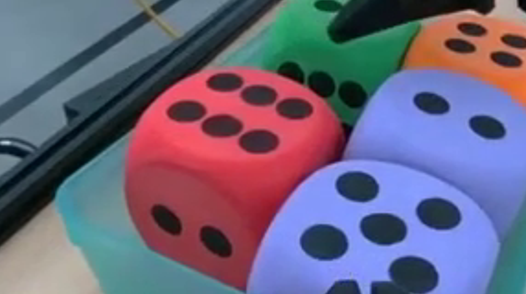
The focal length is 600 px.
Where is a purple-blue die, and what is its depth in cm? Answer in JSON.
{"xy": [372, 221], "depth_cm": 21.0}
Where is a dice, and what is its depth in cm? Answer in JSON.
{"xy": [495, 50], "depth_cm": 30.5}
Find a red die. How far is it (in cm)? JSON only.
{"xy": [238, 133], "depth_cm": 24.2}
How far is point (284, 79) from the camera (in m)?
0.27
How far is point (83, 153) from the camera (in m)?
0.35
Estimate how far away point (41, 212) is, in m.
0.32
